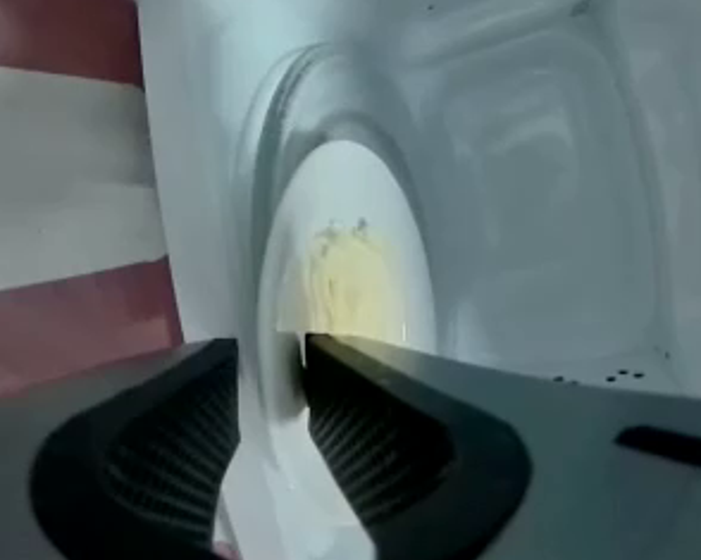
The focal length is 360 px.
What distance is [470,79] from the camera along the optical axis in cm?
28.3

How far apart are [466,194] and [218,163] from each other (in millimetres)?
273

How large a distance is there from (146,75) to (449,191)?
286 mm

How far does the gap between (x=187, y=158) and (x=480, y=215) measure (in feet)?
0.94

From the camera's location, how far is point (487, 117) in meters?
0.30

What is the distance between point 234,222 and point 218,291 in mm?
22

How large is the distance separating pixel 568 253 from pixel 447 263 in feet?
0.34

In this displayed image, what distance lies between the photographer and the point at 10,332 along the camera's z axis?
8.4cm

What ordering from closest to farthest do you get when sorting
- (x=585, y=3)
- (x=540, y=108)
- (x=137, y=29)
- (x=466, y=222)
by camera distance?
(x=137, y=29), (x=585, y=3), (x=540, y=108), (x=466, y=222)

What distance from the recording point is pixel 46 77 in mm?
80

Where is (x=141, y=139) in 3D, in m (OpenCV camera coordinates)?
(-0.080, -0.051, 0.116)

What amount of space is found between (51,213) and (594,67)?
36.1cm

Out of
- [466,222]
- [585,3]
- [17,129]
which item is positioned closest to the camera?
[17,129]

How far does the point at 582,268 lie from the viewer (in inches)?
11.66

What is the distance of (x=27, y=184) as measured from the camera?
8.2 centimetres

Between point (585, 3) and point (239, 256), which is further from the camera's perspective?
point (585, 3)

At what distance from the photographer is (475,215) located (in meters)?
0.33

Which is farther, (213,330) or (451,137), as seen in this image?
(451,137)

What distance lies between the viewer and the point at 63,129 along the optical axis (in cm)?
8.9

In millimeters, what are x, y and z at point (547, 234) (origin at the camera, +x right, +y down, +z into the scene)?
(169, -30, 305)

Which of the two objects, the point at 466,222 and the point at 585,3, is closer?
the point at 585,3

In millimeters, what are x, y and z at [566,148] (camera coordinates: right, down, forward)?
(183, -95, 276)

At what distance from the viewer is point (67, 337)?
0.10 m
